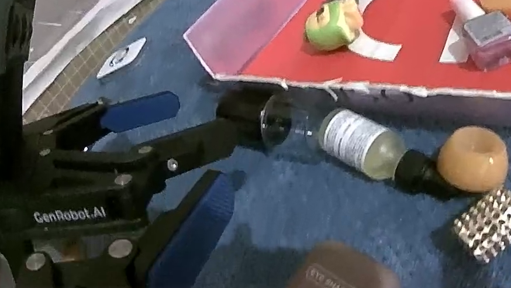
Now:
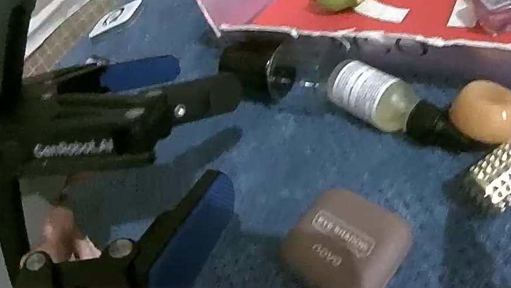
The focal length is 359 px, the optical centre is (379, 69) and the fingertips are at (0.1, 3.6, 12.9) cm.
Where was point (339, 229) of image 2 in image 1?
[330, 281]
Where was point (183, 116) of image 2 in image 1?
[177, 169]
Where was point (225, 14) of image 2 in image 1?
[221, 61]
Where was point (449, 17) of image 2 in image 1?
[442, 51]
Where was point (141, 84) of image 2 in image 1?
[142, 123]
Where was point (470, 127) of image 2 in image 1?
[458, 176]
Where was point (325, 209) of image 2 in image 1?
[318, 262]
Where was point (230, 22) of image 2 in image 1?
[225, 71]
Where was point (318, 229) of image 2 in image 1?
[311, 281]
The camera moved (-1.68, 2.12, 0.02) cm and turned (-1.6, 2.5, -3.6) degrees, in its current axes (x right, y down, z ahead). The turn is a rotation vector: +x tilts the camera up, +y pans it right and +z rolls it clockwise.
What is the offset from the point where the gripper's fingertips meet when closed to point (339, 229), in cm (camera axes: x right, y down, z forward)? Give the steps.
Same point in image 1: (330, 281)
Lens distortion: too large to triangulate
Depth by eye ~ 14.0 cm
Right of the camera ~ -1.7 cm
Down from the camera ~ 6.7 cm
Offset = (right, down, depth) - fingertips = (-1.7, 6.7, 14.0) - (0.1, 3.6, 12.9) = (-1.8, 3.1, 1.1) cm
Between the fingers? no
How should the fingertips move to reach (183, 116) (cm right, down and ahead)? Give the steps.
Same point in image 1: (177, 169)
Lens distortion: too large to triangulate
Depth by eye ~ 13.9 cm
Right of the camera ~ -8.5 cm
Down from the camera ~ 2.1 cm
Offset = (right, down, depth) - fingertips = (-8.5, 2.1, 13.9) - (0.1, 3.6, 12.9) = (-8.6, -1.5, 1.0) cm
Between the fingers? no
